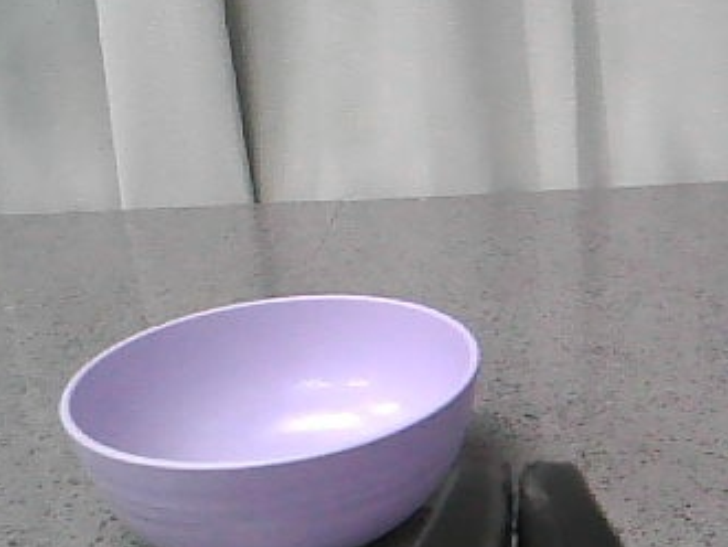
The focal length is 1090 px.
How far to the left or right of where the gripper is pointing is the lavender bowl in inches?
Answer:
left by 3.6 inches
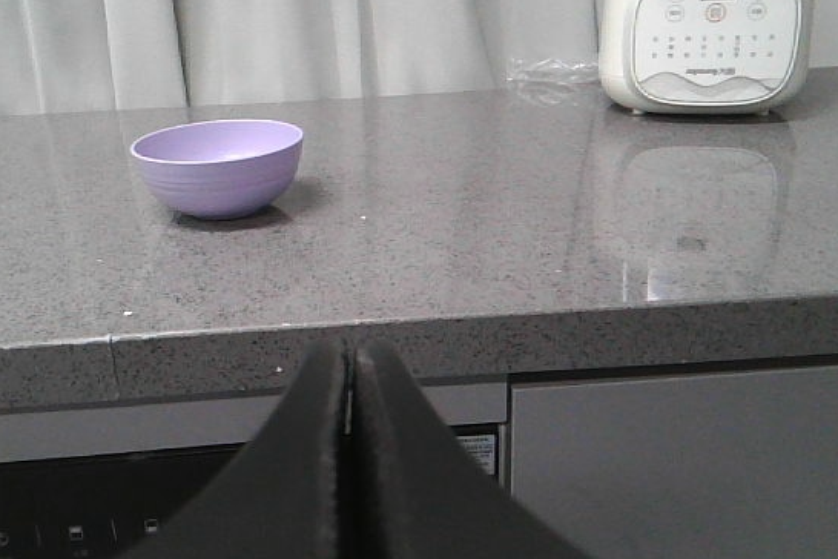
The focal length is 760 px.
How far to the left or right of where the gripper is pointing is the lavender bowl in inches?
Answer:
left by 3.6 inches
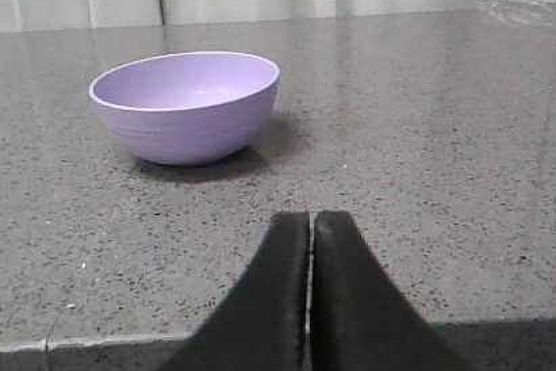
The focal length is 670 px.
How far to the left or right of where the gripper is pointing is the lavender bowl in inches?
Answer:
left by 3.9 inches
